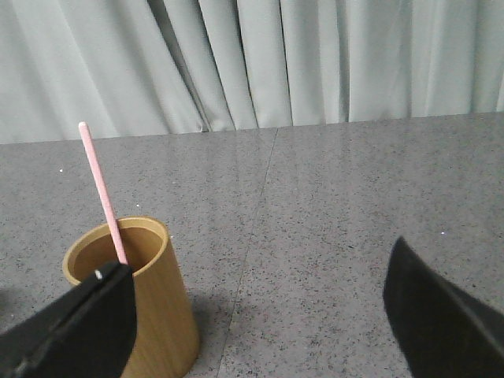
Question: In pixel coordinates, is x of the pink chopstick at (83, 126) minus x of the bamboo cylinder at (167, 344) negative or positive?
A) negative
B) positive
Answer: A)

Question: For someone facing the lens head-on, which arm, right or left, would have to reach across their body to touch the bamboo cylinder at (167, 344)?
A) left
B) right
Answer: A)

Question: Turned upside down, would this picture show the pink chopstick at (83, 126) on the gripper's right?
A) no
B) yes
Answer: B)

